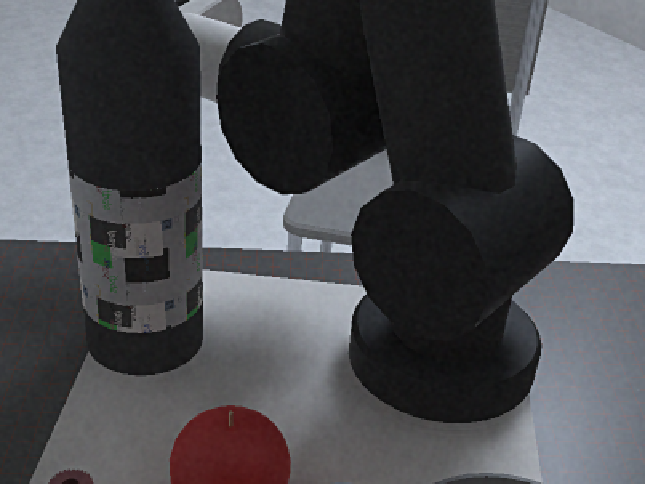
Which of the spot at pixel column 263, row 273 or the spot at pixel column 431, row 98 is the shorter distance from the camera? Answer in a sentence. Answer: The spot at pixel column 431, row 98 is nearer the lens.
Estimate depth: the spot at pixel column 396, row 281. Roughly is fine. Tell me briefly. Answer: Around 24 inches.
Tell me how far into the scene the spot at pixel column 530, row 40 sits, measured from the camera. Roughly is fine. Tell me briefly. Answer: Looks like 74 inches.
